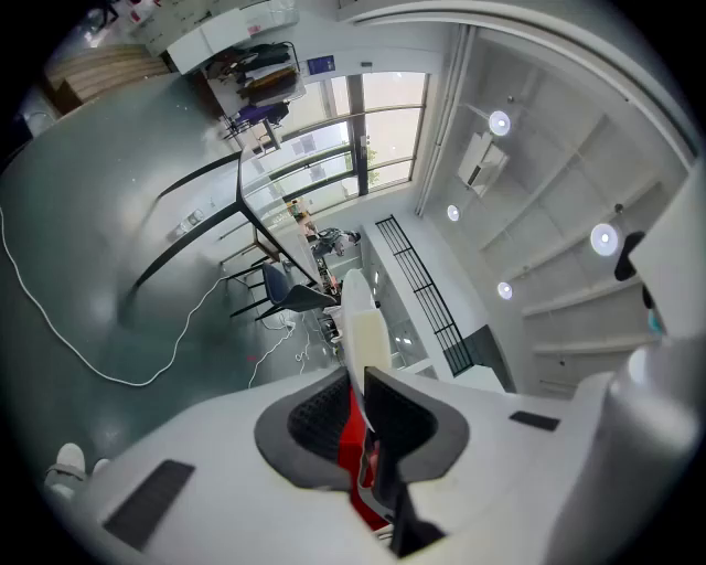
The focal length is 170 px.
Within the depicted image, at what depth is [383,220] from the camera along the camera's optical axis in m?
6.913

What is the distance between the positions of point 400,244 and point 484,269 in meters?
3.472

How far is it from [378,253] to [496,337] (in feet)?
18.756

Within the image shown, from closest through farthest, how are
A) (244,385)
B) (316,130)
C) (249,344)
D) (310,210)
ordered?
(244,385) → (249,344) → (316,130) → (310,210)

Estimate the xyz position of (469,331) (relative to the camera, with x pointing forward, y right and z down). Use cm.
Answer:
(540.2, 424.8, 177.8)

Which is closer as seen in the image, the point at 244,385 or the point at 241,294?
the point at 244,385

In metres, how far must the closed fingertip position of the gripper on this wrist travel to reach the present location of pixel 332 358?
4.182

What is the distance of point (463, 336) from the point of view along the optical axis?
5377 mm

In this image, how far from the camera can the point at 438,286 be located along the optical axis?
19.317ft

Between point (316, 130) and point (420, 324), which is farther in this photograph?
point (420, 324)

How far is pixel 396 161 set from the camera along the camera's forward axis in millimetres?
4756

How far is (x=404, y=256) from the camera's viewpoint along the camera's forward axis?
632.9 centimetres

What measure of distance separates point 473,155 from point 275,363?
243.45 inches

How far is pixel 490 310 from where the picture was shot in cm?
535.9

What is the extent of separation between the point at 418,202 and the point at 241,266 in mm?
6967

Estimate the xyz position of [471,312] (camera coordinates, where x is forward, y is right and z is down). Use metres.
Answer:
(5.545, 4.403, 1.094)

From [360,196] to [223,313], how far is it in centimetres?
571.9

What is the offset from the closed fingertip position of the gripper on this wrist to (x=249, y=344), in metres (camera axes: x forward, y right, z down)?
(1.201, -0.960, 0.496)

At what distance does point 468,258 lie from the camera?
5.888 metres

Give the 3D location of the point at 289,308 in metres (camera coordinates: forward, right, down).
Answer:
(1.381, -0.570, 0.212)

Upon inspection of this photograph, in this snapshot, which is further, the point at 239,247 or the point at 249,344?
the point at 239,247

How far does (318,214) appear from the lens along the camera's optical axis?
5467 mm

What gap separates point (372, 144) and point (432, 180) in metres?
2.485

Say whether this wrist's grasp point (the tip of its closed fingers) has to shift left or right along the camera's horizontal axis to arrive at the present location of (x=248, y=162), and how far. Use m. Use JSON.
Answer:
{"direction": "left", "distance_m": 0.624}

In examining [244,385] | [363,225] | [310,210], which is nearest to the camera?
[244,385]

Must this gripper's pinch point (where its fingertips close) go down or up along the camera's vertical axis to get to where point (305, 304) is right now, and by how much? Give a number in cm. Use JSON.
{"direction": "down", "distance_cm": 10.7}

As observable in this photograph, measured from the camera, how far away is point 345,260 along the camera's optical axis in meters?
8.530
